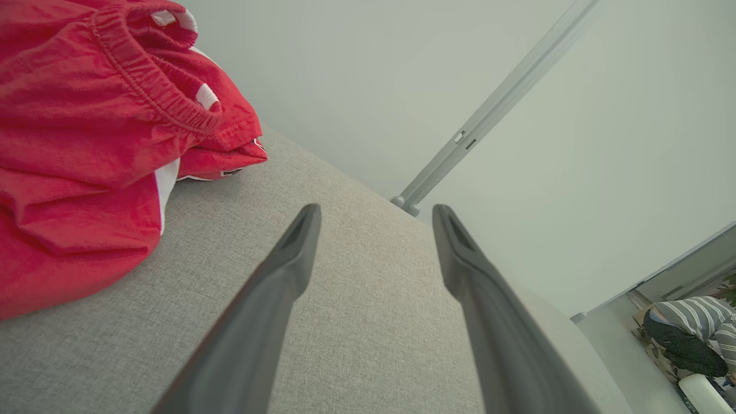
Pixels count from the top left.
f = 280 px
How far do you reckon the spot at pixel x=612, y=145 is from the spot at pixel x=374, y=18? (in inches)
27.2

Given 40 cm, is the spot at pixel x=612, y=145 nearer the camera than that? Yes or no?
No.

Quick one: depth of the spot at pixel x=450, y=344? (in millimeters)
290

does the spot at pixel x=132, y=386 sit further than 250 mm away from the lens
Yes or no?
No.

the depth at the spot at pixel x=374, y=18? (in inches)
22.0

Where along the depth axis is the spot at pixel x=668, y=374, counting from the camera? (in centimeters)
205.6

